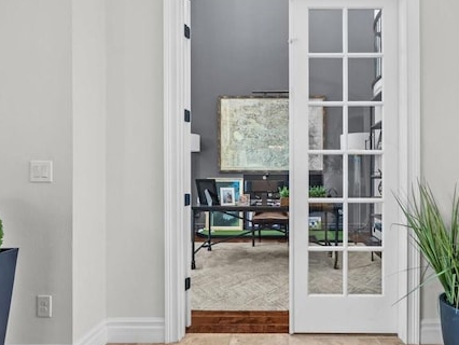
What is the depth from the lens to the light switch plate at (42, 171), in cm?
207.0
